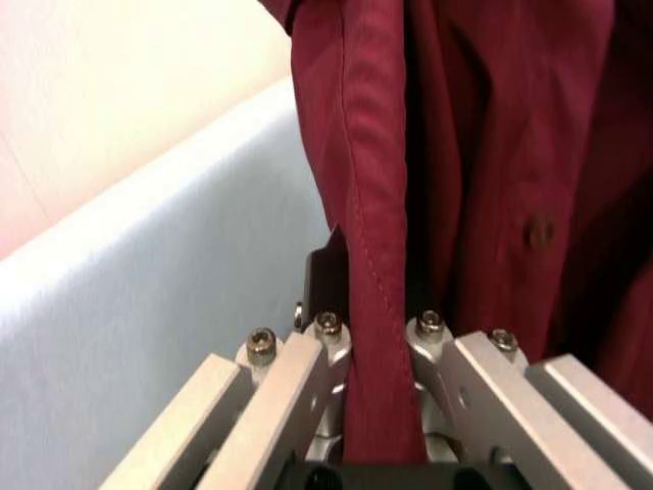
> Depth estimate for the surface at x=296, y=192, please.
76 centimetres
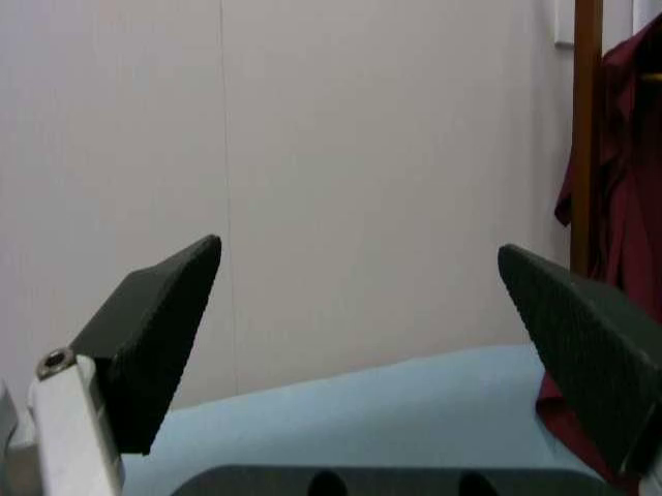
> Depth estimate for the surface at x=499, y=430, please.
63 centimetres
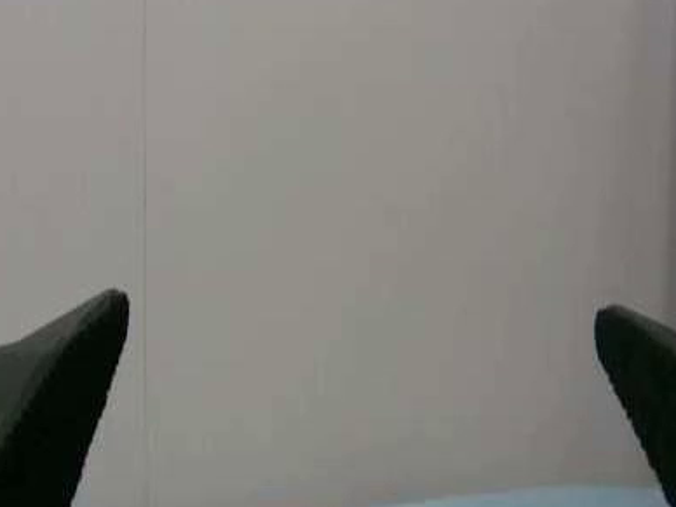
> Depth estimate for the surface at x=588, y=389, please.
76 centimetres
